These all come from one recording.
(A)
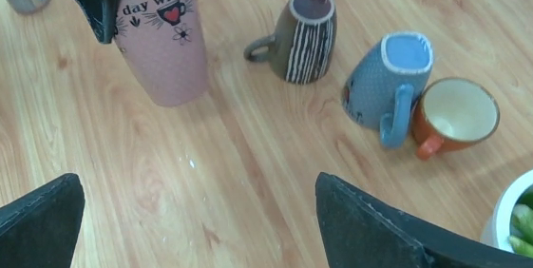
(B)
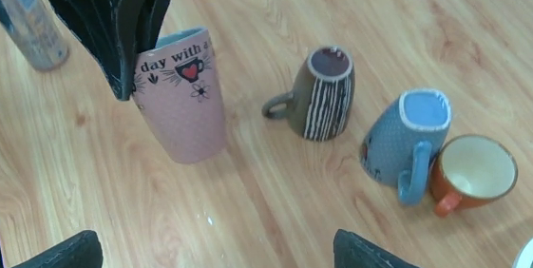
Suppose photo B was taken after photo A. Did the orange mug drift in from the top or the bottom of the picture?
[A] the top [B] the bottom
[A] the top
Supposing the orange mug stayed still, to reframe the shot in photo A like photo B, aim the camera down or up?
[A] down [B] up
[B] up
